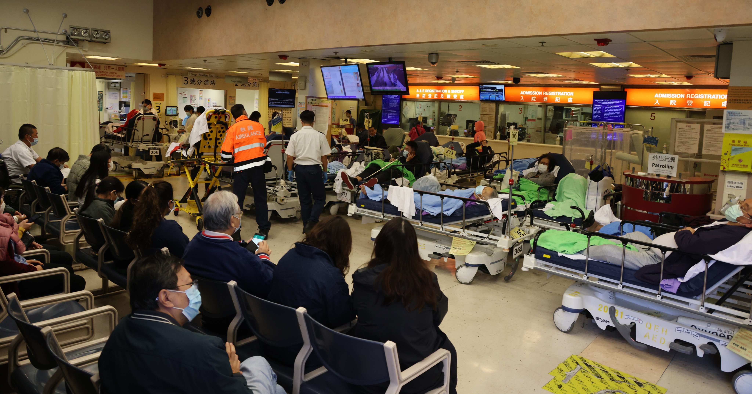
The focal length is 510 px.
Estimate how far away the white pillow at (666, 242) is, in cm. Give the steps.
Edge pixels: (651, 248), (677, 247)
True span ≈ 19.8 cm
Span in the image = √((677 − 651)² + (248 − 247)²) = 26 px
Distance from the camera = focal length × true span / span in the image = 510 × 19.8 / 26 = 388.4 cm
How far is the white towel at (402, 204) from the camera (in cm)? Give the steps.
Edge pixels: (406, 186), (406, 217)
True span ≈ 34.8 cm
Span in the image = 217 − 186 = 31 px
Distance from the camera = focal length × true span / span in the image = 510 × 34.8 / 31 = 572.5 cm
